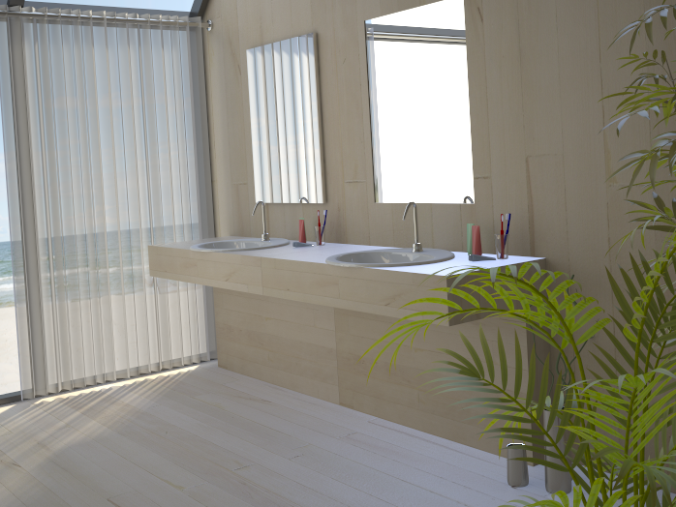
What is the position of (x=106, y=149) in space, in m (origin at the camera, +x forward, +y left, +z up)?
(4.80, 1.30, 0.59)

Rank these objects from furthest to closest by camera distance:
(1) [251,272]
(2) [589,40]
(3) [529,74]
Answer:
(1) [251,272] > (3) [529,74] > (2) [589,40]

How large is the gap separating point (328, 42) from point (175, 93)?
1.25 metres

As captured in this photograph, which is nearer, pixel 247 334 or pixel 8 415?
pixel 8 415

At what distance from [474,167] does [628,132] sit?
29.4 inches

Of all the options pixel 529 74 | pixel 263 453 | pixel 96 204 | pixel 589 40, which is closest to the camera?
pixel 589 40

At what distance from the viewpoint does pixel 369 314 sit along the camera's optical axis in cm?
398

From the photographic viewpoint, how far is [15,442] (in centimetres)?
398

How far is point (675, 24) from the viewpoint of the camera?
8.97ft

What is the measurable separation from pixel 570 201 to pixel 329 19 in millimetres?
1677

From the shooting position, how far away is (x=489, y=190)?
3.47m

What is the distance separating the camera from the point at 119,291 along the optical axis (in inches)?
192

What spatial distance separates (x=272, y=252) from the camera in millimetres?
4109

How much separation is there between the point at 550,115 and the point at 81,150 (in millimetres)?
2711

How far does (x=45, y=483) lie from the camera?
11.3ft

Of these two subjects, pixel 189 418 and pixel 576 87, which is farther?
pixel 189 418

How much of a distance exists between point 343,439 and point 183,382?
4.77 feet

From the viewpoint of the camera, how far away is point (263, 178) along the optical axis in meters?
4.78

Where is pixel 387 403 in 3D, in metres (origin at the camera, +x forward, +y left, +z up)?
(3.95, -0.23, -0.68)

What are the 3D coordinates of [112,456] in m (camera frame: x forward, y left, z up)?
(3.71, 0.95, -0.85)

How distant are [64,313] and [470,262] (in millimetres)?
2456

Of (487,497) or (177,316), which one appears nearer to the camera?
(487,497)

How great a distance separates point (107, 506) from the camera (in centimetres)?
317
